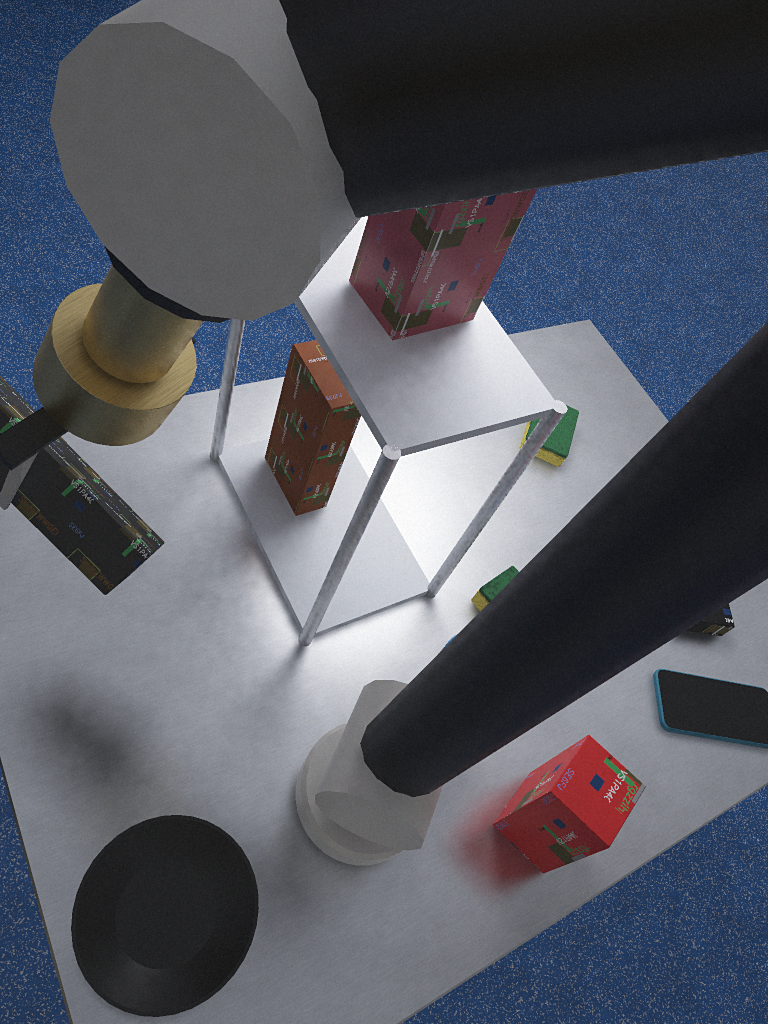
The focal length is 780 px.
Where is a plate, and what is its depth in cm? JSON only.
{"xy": [164, 915], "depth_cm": 63.0}
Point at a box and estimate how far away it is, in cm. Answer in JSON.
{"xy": [570, 806], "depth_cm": 64.5}
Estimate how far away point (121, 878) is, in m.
0.633
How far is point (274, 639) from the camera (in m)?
0.791
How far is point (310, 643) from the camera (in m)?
0.797
